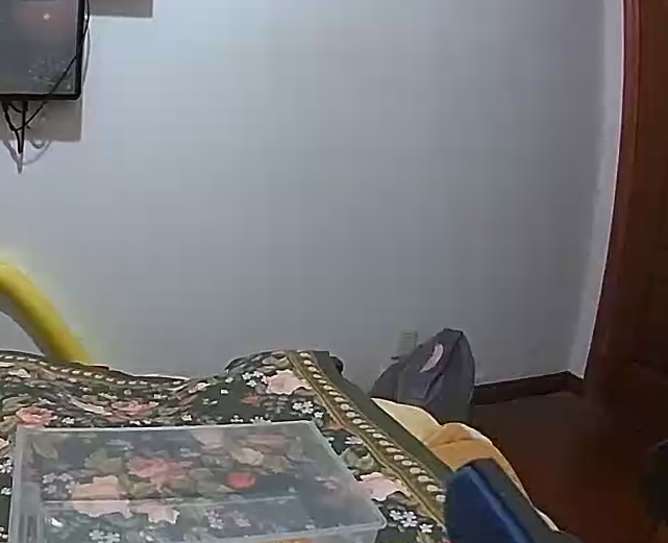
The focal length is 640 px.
The plastic bin at (191, 514) is at a depth of 51 cm.
The straight-line distance between the smaller screen at (3, 42) and the plastic bin at (191, 514) is 124 cm.
In the real scene, the spot at pixel (640, 276) and the spot at pixel (321, 38) are separated by 139 cm, point to point.
Looking through the camera, the smaller screen at (3, 42) is about 127 cm away.
As the crow flies, the spot at pixel (184, 48) to the spot at pixel (336, 271) is 77 cm.
The spot at pixel (540, 235) appears at a camera distance of 225 cm.
Of the spot at pixel (568, 216) and the spot at pixel (184, 48), the lower depth value goes to the spot at pixel (184, 48).
